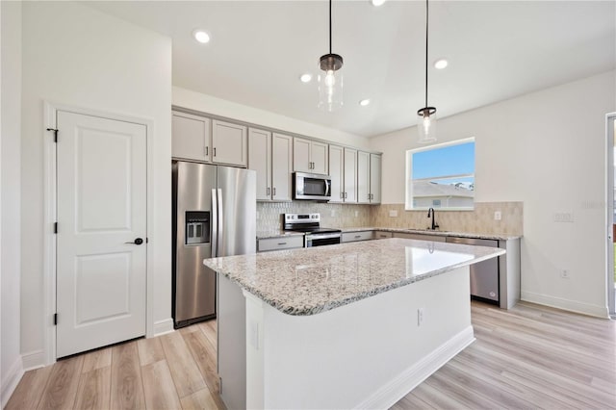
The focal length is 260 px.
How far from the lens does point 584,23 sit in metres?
2.22

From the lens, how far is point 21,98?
1.90 metres

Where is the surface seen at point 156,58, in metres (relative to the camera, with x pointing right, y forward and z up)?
(-1.44, 2.44, 1.39)

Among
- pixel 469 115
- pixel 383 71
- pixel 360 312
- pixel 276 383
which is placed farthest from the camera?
pixel 469 115

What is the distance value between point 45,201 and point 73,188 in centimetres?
19

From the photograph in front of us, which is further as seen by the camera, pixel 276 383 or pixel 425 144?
pixel 425 144

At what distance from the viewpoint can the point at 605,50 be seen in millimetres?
2488

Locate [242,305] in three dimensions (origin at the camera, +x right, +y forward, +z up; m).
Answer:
(-0.33, 1.29, -0.51)

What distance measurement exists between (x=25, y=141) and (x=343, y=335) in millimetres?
2620

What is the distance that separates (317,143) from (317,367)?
339cm

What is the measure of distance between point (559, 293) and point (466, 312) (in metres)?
1.75

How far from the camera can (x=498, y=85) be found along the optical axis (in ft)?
10.3

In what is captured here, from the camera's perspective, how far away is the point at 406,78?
3162 millimetres

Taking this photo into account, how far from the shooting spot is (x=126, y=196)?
7.52 feet

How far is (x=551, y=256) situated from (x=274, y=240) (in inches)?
134

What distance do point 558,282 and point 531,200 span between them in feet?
3.32

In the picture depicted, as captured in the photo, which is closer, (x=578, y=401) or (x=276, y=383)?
(x=276, y=383)

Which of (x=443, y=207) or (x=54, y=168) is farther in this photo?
(x=443, y=207)

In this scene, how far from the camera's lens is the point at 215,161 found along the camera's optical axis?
3.14 metres

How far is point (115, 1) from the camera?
2.09m

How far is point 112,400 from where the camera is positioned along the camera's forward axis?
5.23 ft

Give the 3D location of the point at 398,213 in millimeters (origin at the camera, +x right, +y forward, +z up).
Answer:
(1680, 4742, -151)

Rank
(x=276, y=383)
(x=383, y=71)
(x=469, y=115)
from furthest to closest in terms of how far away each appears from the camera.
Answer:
(x=469, y=115), (x=383, y=71), (x=276, y=383)
